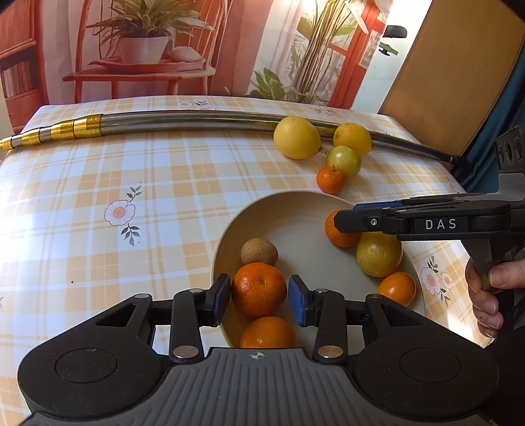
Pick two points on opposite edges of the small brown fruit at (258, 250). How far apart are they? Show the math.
Actual size ≈ 2.9 cm
Endpoints: (240, 250), (278, 252)
Size in the image = √((278 − 240)² + (252 − 250)²) = 38 px
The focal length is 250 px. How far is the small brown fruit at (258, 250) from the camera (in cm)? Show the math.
Distance = focal length × actual size ÷ size in the image = 250 × 2.9 ÷ 38 = 19.1 cm
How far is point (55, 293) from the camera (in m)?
0.140
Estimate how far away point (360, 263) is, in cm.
21.3
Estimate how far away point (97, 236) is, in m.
0.184
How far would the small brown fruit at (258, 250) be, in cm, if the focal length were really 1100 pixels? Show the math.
Distance = focal length × actual size ÷ size in the image = 1100 × 2.9 ÷ 38 = 83.9 cm
